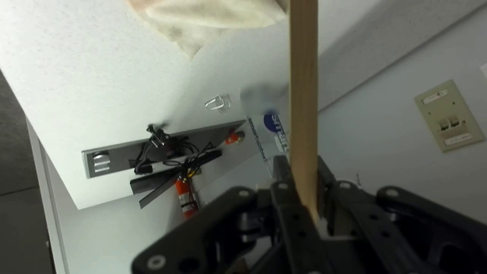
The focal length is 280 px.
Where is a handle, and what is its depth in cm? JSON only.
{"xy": [303, 95], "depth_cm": 13.4}
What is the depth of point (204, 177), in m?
1.497
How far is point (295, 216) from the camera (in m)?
0.097
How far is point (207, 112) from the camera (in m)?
0.802
